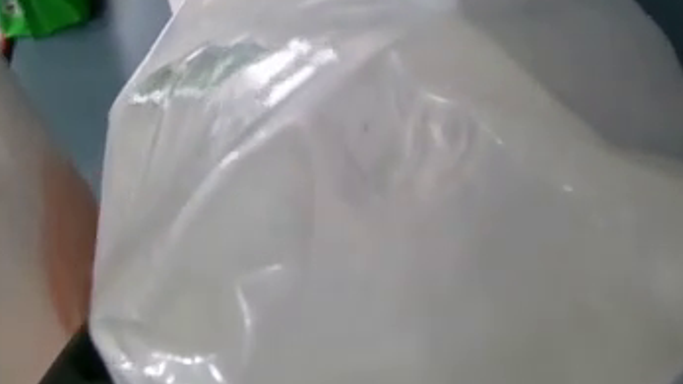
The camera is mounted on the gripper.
real distance point (103, 12) to point (34, 359) ... 14.4 in.
point (36, 188) depth ... 7.1 in.
Euclidean point (62, 52)–point (36, 188) ... 11.4 in.
point (130, 2) distance to camera ... 18.9 in.
nearer to lens (point (34, 359) / point (111, 32)) ... Point (34, 359).
closest to lens, point (10, 197) or point (62, 52) ... Point (10, 197).
